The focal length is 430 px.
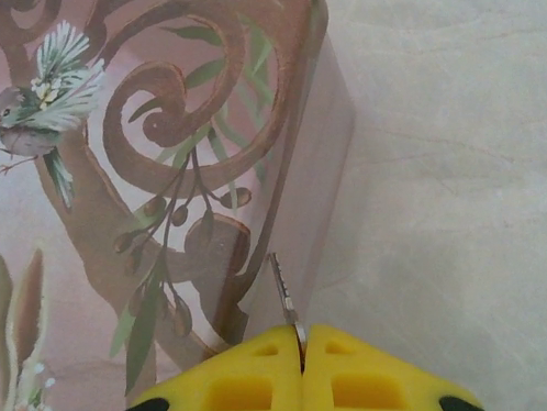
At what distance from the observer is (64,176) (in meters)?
0.106

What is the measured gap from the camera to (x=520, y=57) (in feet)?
0.496

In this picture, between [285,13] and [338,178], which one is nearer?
[285,13]

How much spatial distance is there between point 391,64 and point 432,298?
90 millimetres

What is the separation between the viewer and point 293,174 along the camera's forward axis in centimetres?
11.5

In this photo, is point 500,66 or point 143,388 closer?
point 143,388

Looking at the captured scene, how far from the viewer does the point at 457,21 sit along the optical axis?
160 mm

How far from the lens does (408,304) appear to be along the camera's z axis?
15.2 cm

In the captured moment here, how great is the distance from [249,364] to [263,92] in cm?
5.8

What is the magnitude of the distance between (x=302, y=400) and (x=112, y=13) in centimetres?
10.2

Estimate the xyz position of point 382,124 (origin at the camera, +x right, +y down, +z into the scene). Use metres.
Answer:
(0.042, -0.031, 0.163)

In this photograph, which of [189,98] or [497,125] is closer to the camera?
[189,98]

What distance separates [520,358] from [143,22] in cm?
15.2

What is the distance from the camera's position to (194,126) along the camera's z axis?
101 mm

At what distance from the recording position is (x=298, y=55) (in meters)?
0.100

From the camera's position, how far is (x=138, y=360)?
0.313ft

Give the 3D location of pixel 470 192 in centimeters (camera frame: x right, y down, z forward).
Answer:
(7.0, -0.4, 15.0)

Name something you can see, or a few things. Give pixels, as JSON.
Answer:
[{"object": "thin grey key", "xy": [285, 301]}]
